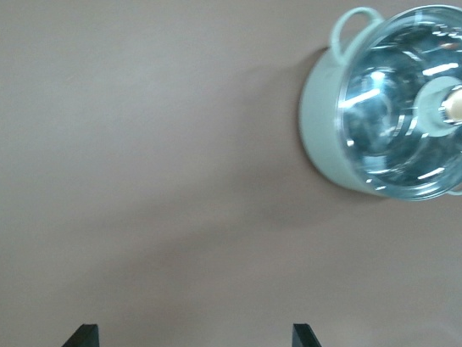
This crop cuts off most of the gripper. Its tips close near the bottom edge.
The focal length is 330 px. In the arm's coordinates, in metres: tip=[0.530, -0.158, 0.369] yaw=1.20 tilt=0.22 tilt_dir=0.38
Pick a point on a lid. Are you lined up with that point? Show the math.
Lid: at (411, 119)
Spot straight below the gripper: (174, 189)
Offset right in the picture ≈ 0.302 m
Offset up in the picture ≈ 0.103 m
Picture right, in the arm's axes = (cos(yaw), sin(yaw)) = (cos(1.20), sin(1.20)) = (0.362, 0.932)
Picture up, in the arm's axes = (-sin(yaw), cos(yaw)) = (-0.932, 0.362)
Move = offset right × picture right + offset up × picture up = 0.302 × (0.362, 0.932) + 0.103 × (-0.932, 0.362) = (0.013, 0.319) m
New position = tip + move = (0.530, -0.158) + (0.013, 0.319) = (0.543, 0.161) m
Distance to move = √(0.013² + 0.319²) = 0.319 m
Lined up (within 0.02 m)? 0.319 ≥ 0.02, so no
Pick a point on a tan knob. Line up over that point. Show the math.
Tan knob: at (460, 105)
Spot straight below the gripper: (174, 189)
Offset right in the picture ≈ 0.317 m
Offset up in the picture ≈ 0.117 m
Picture right, in the arm's axes = (cos(yaw), sin(yaw)) = (cos(1.20), sin(1.20)) = (0.362, 0.932)
Picture up, in the arm's axes = (-sin(yaw), cos(yaw)) = (-0.932, 0.362)
Move = offset right × picture right + offset up × picture up = 0.317 × (0.362, 0.932) + 0.117 × (-0.932, 0.362) = (0.006, 0.338) m
New position = tip + move = (0.530, -0.158) + (0.006, 0.338) = (0.536, 0.180) m
Distance to move = √(0.006² + 0.338²) = 0.338 m
Lined up before moving (within 0.02 m)? 0.338 ≥ 0.02, so no
